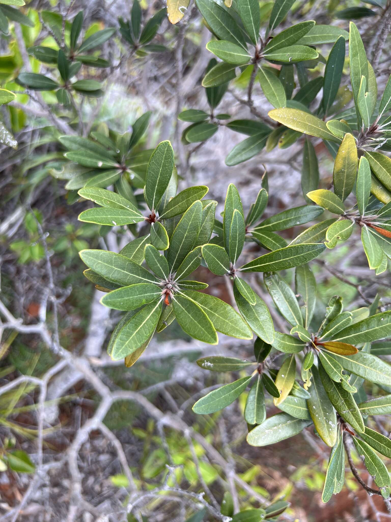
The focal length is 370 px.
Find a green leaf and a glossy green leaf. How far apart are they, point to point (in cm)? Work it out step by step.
Green leaf: at (357, 61), depth: about 30.2 cm
Glossy green leaf: at (284, 258), depth: about 28.4 cm
Gap in the image plane: about 17.2 cm
Depth gap = 30.2 - 28.4 = 1.8 cm
Straight-line distance = sqrt(gap in the image plane^2 + depth gap^2) = sqrt(17.2^2 + 1.8^2) = 17.3 cm
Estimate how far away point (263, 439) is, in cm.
31.2
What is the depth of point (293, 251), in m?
0.281
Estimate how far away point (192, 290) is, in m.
0.300
